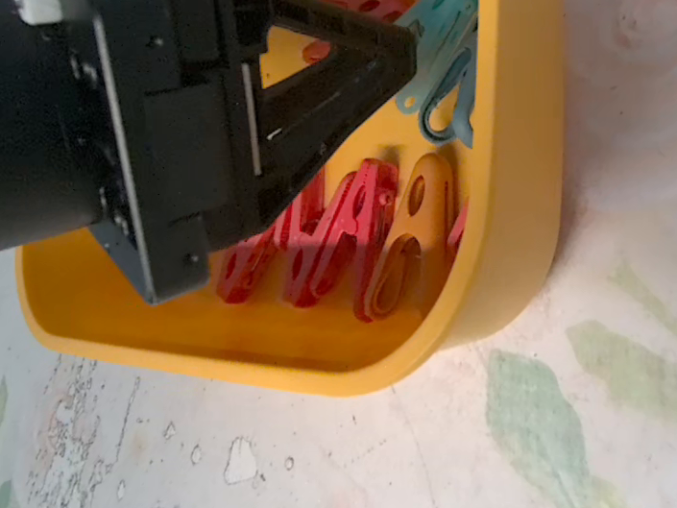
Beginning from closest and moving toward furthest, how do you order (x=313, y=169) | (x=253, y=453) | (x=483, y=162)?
(x=483, y=162) < (x=313, y=169) < (x=253, y=453)

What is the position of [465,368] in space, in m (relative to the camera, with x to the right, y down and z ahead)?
(0.046, 0.037, 0.229)

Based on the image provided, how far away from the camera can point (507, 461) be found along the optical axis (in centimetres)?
21.6

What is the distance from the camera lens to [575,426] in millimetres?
198

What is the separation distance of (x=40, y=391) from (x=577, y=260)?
1.167 feet

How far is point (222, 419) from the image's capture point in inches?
12.70

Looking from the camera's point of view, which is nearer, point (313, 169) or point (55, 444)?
point (313, 169)

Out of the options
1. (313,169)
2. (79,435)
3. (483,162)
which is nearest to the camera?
(483,162)

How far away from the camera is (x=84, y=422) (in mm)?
410

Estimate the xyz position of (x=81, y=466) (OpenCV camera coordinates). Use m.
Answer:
(-0.131, 0.103, 0.407)

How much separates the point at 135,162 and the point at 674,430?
6.14 inches

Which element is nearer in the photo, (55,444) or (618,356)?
(618,356)

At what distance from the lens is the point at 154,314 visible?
31.8cm

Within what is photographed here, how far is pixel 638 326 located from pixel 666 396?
0.02m

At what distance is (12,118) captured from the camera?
0.16m

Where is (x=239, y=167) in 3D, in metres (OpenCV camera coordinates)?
(-0.023, -0.021, 0.169)

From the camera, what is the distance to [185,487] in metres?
0.34

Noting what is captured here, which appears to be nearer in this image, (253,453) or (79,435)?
(253,453)

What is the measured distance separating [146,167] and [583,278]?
0.13 m

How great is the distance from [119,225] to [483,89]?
95mm

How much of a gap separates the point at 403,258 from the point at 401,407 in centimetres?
5.1

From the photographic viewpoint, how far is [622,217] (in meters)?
0.19

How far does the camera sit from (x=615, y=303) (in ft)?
0.62
